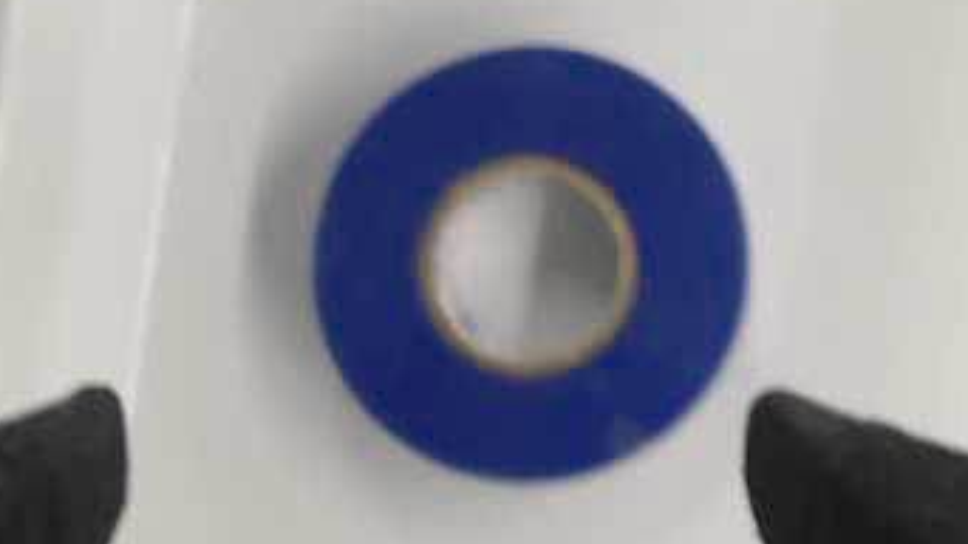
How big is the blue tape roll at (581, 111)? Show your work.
Physical size ~ 7.3 cm
Opposite edges: (315, 263), (745, 263)
Size in pixels = 745 - 315 = 430 px
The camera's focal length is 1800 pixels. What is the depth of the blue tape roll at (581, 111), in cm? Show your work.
Distance from the camera = focal length * physical size / size in pixels = 1800 * 7.3 / 430 = 30.6 cm
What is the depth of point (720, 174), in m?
0.30
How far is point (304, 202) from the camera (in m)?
0.33
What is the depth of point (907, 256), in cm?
31.7
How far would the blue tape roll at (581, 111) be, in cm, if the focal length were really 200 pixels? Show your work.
Distance from the camera = focal length * physical size / size in pixels = 200 * 7.3 / 430 = 3.4 cm
